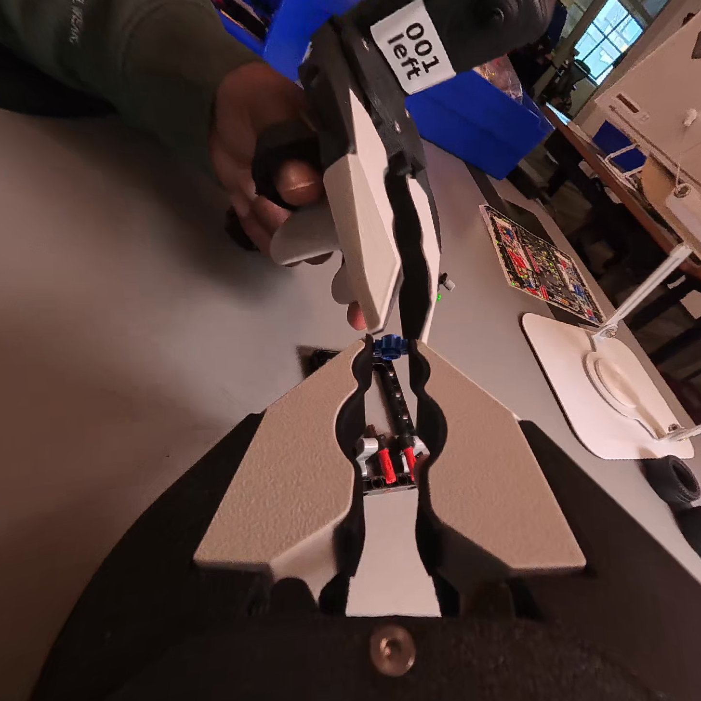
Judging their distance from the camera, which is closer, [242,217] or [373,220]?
[373,220]

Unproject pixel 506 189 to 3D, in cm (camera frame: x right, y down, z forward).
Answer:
(26.4, -26.7, 64.3)

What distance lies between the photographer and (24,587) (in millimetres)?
131

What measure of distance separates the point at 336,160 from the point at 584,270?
587mm

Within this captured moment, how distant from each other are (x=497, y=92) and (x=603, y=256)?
2.018 meters

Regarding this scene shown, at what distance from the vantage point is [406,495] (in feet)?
0.687

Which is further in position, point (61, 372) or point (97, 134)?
point (97, 134)

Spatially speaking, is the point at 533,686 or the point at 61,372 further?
the point at 61,372

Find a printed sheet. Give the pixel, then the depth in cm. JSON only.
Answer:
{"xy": [541, 260], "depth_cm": 52.6}

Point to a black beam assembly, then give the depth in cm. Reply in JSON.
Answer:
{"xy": [395, 416], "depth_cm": 23.6}

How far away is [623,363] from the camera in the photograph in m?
0.442

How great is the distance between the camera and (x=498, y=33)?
0.187 m

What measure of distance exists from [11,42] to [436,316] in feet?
0.999

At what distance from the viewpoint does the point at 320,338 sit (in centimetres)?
25.3

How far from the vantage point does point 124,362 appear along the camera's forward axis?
0.191 m

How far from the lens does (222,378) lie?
0.207 meters

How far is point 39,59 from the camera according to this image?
0.834ft

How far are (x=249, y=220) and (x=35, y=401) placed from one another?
130mm

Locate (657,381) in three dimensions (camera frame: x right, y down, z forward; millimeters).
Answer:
(414, 41, 475)
